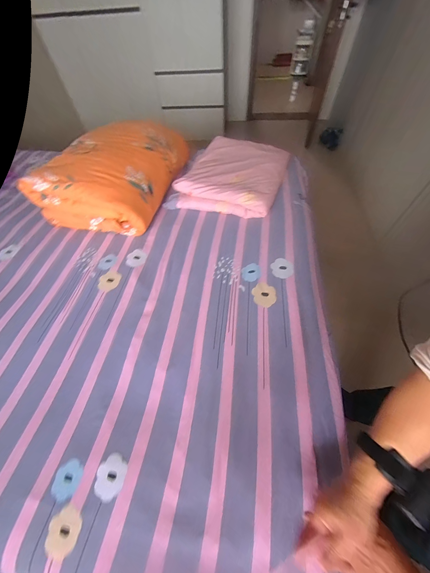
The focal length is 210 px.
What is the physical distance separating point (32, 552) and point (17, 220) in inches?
42.70

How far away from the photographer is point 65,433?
0.550 meters

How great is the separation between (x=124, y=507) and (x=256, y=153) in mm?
1334

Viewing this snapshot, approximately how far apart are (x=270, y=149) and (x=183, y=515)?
4.554ft

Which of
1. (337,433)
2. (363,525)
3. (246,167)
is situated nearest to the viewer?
(363,525)

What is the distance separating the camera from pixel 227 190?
907 millimetres

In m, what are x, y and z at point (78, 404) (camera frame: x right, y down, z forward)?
(-0.385, 0.333, 0.597)

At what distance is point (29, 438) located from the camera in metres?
0.537

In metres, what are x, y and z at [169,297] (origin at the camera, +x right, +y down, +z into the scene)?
(-0.154, 0.037, 0.722)

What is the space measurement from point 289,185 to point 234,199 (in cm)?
31.8

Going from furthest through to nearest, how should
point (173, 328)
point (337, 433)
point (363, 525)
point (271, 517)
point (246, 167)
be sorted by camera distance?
point (246, 167), point (173, 328), point (337, 433), point (271, 517), point (363, 525)

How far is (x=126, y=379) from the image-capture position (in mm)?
575

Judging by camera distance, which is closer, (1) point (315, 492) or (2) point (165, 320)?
(1) point (315, 492)

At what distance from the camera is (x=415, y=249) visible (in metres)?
1.253

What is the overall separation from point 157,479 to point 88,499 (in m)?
0.143

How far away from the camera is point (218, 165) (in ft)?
3.272

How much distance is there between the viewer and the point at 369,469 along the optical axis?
0.958 feet

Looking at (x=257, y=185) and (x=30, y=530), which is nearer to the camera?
(x=30, y=530)

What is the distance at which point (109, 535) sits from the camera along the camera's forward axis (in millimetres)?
426

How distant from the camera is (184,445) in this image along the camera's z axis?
501 millimetres

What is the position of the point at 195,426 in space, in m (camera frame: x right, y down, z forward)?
(-0.047, 0.332, 0.503)

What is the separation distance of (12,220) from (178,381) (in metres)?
1.006

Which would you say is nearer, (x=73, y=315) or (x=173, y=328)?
(x=173, y=328)
